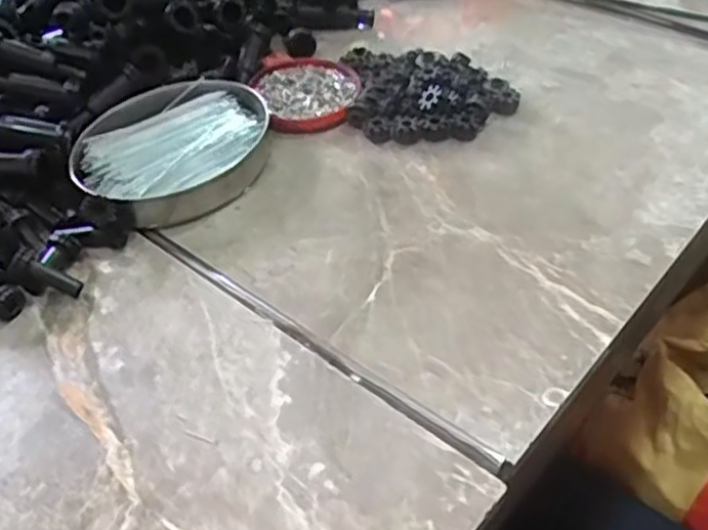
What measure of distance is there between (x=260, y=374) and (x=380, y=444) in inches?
2.80

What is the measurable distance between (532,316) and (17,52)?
37.0cm

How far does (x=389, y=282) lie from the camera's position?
16.22 inches

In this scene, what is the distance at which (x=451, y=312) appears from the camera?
1.297 feet

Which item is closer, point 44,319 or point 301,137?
point 44,319

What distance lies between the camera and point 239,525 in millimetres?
315

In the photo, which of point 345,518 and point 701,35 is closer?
point 345,518

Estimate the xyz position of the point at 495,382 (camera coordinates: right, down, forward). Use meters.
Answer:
(0.068, 0.057, 0.362)

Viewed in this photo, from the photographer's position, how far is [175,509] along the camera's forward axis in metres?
0.321

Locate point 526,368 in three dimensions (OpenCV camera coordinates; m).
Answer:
(0.084, 0.051, 0.368)

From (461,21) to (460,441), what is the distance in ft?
1.319

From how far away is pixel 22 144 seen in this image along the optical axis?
458 mm

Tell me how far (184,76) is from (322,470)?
0.321 m

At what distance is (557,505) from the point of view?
0.603 metres

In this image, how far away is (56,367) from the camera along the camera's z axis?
14.93 inches

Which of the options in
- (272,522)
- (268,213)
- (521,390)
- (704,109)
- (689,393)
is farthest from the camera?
(689,393)

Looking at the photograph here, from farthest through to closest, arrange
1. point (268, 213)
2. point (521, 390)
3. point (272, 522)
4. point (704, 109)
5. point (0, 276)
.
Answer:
point (704, 109), point (268, 213), point (0, 276), point (521, 390), point (272, 522)

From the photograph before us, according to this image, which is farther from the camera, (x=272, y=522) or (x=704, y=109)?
(x=704, y=109)

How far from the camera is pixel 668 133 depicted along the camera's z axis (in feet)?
1.614

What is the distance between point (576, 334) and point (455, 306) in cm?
6.3

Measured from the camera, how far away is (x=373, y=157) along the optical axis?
1.627 ft

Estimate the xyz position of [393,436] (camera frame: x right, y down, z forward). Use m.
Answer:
(0.018, 0.079, 0.344)

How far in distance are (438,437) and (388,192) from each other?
178 millimetres
